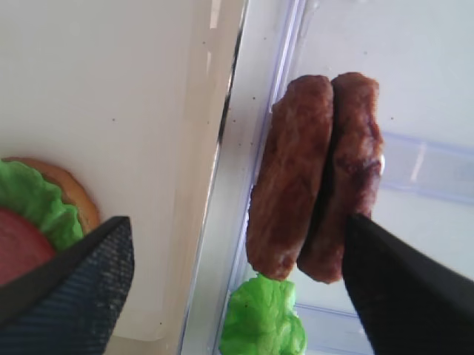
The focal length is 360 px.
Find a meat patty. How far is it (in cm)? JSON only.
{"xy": [285, 190], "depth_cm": 12.6}
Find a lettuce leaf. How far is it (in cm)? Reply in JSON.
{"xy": [27, 194], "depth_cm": 20.4}
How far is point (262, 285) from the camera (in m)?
0.23
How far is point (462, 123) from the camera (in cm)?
20.4
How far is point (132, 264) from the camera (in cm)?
12.2
